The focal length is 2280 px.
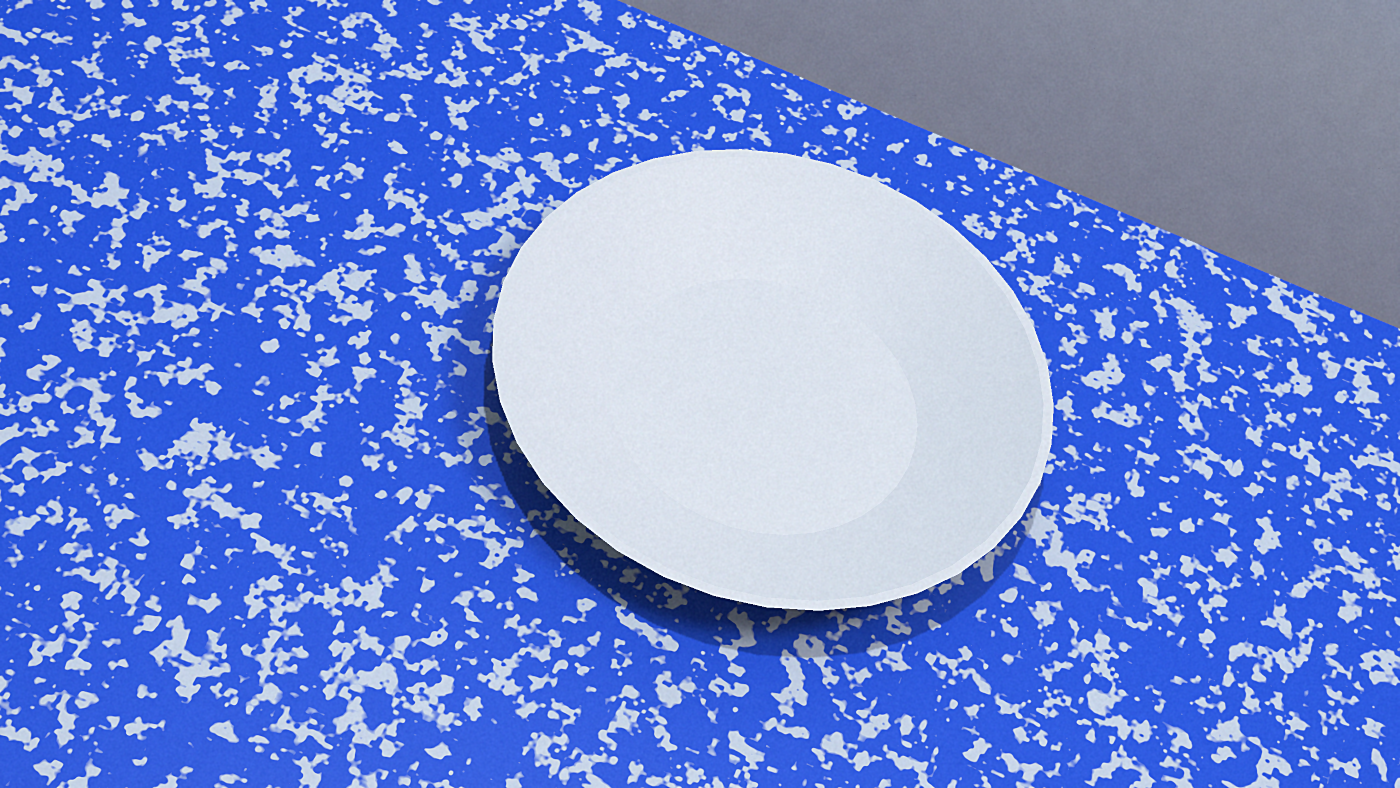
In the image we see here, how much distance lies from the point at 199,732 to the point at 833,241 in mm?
242

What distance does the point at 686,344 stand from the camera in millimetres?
668

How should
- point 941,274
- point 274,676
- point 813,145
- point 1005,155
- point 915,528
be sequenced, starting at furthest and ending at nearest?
point 1005,155, point 813,145, point 941,274, point 915,528, point 274,676

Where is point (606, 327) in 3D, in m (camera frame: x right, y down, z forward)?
(-0.027, -0.019, 0.663)

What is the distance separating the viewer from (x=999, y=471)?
644 millimetres

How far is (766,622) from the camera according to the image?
2.039ft

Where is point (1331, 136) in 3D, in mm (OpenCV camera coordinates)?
(237, -97, 858)

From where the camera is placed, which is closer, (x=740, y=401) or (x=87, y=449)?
(x=87, y=449)

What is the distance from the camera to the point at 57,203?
0.663 m

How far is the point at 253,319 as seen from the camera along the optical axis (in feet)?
2.136

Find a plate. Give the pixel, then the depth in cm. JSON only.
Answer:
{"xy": [772, 379], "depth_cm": 66.6}

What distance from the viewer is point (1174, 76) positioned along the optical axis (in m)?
0.865

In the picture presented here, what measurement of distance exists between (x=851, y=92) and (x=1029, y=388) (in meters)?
0.302

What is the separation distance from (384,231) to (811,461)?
0.476 ft

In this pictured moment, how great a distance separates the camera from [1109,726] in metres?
0.621

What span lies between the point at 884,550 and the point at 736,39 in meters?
0.364

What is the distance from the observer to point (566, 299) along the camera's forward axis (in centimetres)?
65.8

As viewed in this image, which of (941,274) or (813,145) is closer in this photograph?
(941,274)
